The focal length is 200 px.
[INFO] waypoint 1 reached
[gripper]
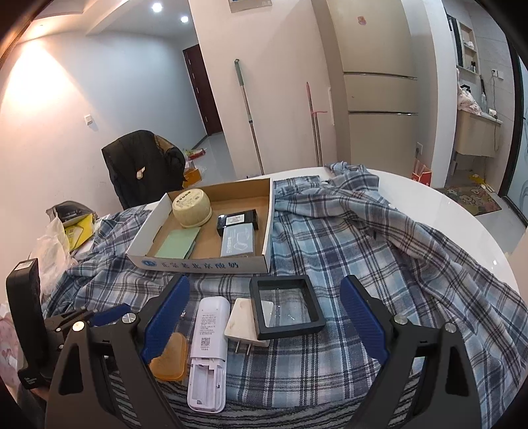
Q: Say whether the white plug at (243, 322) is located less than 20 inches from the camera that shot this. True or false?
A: true
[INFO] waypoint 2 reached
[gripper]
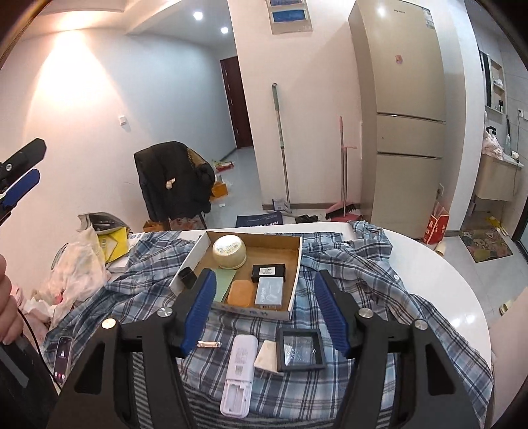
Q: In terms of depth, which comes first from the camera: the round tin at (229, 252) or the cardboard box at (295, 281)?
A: The cardboard box, by the look of it.
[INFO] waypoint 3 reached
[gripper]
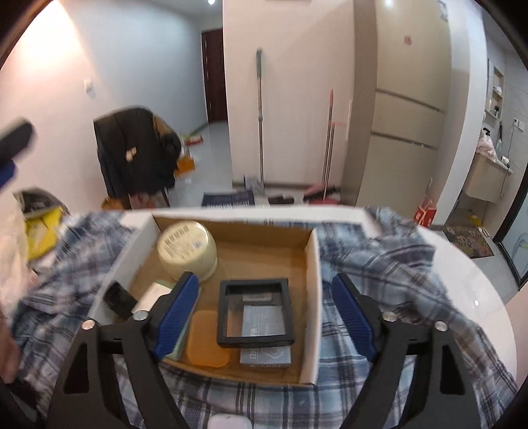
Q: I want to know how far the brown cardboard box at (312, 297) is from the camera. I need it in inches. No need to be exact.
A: I'd estimate 8 inches.
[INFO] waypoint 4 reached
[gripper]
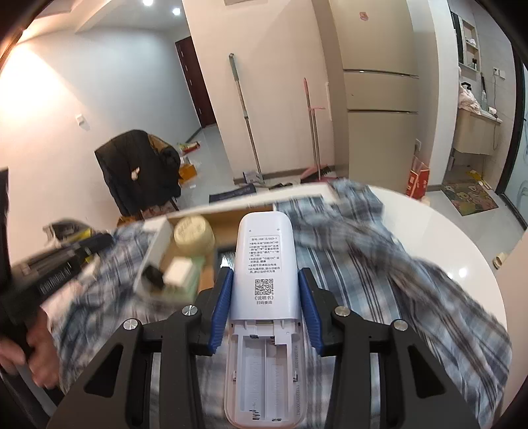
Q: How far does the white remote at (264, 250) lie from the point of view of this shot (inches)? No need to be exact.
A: 5 inches or so.
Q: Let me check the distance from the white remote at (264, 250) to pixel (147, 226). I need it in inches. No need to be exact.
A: That's roughly 19 inches.
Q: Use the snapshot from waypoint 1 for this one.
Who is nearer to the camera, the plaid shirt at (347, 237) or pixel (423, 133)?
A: Looks like the plaid shirt at (347, 237).
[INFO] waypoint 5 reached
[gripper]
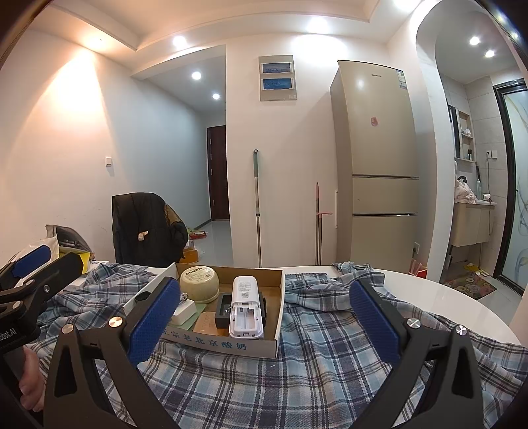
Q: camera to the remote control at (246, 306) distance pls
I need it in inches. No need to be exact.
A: Maybe 10 inches.
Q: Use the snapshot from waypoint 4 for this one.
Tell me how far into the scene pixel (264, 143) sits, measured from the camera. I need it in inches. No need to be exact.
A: Maybe 64 inches.
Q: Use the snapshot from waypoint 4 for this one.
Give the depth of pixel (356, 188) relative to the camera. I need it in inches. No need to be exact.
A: Around 15 inches.
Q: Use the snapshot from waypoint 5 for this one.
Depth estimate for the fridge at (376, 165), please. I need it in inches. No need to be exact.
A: About 43 inches from the camera.
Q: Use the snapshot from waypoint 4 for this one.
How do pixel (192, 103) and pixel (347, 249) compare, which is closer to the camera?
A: Pixel (347, 249) is in front.
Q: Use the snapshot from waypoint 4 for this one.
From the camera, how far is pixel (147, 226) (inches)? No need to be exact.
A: Depth: 19 inches.
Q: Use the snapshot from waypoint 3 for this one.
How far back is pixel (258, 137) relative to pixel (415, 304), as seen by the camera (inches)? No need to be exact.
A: I'd say 52 inches.
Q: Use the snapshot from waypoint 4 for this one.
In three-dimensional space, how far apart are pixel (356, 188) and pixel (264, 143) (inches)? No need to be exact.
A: I'd say 54 inches.
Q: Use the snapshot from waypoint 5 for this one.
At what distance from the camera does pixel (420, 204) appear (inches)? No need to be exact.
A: Somewhere near 52 inches.
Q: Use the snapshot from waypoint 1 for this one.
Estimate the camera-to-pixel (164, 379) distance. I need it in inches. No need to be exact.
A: It's roughly 6 inches from the lens.
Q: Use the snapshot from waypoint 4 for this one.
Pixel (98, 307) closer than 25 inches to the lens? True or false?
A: true
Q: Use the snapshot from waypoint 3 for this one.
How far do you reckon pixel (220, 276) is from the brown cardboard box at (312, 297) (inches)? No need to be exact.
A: Close to 5 inches.
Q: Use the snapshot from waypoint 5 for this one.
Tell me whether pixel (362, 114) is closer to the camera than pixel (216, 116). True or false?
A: true
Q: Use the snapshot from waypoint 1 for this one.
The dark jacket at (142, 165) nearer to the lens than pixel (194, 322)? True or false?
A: false
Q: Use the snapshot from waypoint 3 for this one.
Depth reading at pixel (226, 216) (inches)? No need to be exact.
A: 14 inches.
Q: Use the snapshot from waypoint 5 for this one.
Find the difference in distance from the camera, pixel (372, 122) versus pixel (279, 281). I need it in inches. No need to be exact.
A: Something like 26 inches.
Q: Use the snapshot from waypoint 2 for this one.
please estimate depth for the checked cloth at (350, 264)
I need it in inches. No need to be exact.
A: Somewhere near 14 inches.
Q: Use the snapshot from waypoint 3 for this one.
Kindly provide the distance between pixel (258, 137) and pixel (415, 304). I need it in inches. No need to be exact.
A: The distance is about 60 inches.
